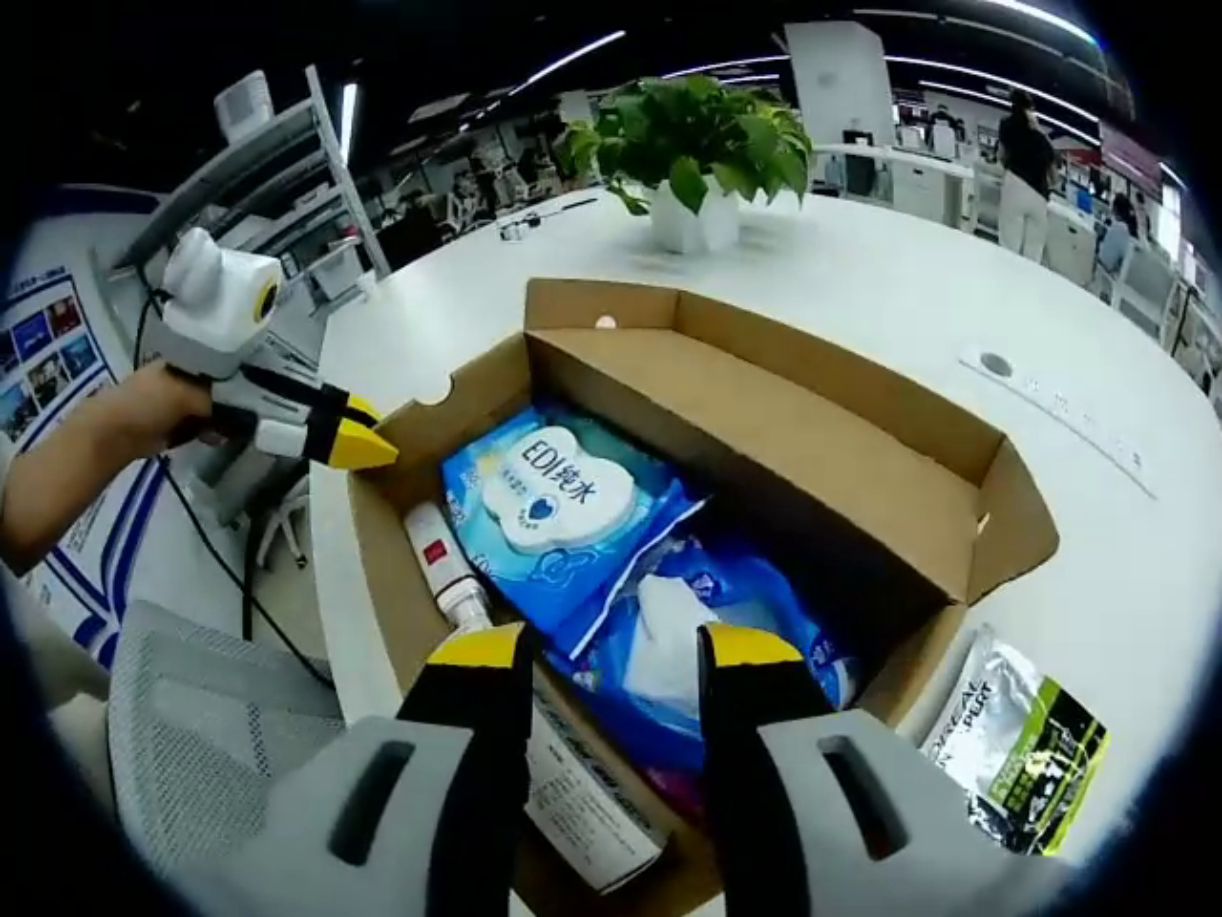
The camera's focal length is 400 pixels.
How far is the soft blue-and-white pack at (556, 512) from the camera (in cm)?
21.8
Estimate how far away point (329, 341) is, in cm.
85.1
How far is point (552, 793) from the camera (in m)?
0.095
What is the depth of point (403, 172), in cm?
424.6
